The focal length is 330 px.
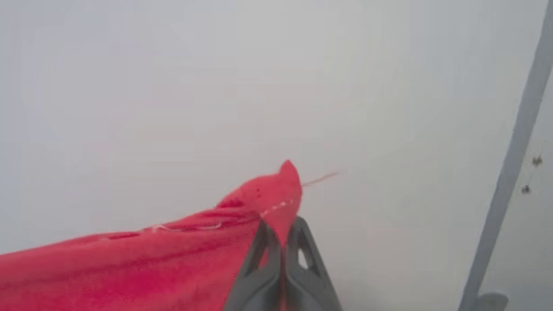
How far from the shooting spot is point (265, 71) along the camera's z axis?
0.301 metres

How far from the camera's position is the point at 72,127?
34.1 cm

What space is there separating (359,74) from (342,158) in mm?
79

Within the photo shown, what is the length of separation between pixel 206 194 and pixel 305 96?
5.82 inches

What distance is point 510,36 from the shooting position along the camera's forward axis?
0.900 ft

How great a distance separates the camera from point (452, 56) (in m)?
0.284

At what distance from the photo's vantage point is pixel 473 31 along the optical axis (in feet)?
0.902

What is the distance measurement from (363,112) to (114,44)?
228mm

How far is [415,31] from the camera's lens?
0.914 feet

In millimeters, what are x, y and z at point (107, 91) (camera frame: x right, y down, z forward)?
(-159, -60, 323)

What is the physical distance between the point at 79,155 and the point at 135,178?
0.199 ft

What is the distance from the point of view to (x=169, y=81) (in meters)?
0.314

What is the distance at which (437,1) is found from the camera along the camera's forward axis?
0.882ft

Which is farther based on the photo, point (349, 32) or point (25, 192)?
point (25, 192)

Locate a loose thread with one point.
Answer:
[320, 179]

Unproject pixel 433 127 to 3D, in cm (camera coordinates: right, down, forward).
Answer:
(14.5, -2.5, 30.9)
